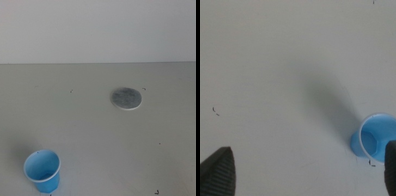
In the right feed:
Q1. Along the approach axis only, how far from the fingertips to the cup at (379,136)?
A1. 244 mm ahead.

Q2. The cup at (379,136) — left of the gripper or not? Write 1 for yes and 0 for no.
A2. 0

